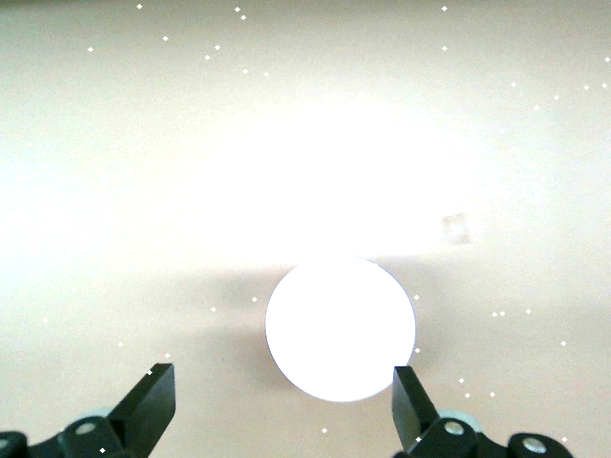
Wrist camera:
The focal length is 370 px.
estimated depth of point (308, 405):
13.9 inches
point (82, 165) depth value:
14.0 inches
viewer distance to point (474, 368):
13.5 inches
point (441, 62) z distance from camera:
13.3 inches
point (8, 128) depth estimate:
14.2 inches
